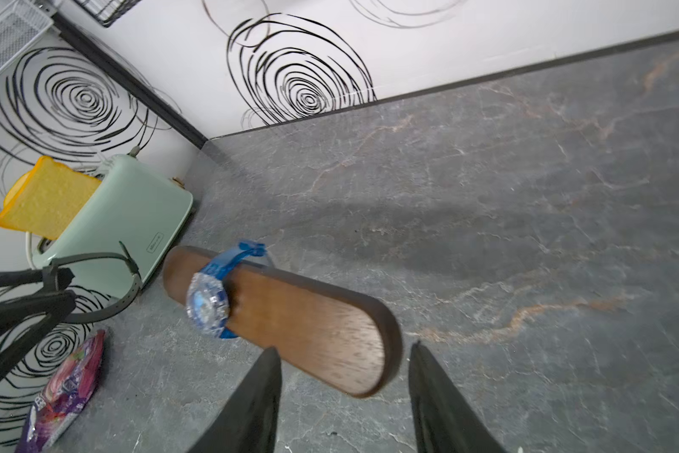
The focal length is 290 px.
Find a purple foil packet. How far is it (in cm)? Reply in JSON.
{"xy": [62, 398], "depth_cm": 46.4}
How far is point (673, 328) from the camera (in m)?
0.20
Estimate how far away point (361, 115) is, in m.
0.50
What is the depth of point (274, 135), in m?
0.62
